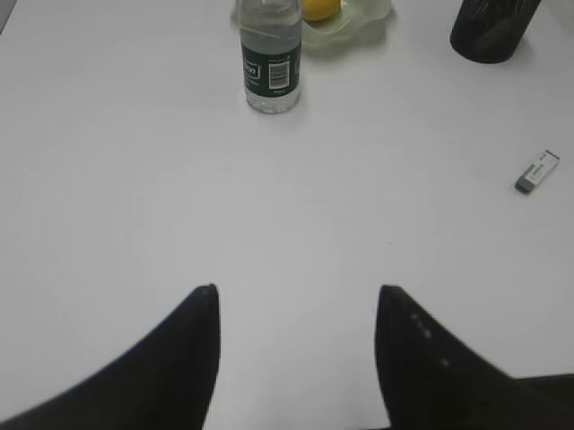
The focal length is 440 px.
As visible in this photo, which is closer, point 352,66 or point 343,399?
point 343,399

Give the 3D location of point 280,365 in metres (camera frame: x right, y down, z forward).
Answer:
(-0.005, 0.122, 0.323)

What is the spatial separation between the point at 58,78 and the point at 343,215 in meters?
0.354

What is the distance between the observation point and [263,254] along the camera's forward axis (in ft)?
1.226

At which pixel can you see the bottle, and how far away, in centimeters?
(270,54), 40.7 centimeters

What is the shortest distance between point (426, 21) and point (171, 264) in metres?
0.442

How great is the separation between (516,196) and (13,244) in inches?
17.61

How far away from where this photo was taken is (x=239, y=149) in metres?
0.441

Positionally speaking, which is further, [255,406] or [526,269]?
[526,269]

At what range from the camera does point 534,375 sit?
0.323 meters

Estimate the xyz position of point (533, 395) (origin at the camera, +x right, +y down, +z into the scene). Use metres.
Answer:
(0.039, 0.031, 0.071)

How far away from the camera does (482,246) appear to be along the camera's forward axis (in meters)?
0.382

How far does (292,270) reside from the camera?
36.6cm

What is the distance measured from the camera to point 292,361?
12.78 inches

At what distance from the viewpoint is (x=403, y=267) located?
1.212ft

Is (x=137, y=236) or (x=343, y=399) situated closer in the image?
(x=343, y=399)

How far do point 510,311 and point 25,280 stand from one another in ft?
1.268

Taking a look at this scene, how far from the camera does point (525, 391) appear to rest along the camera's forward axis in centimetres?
7.2
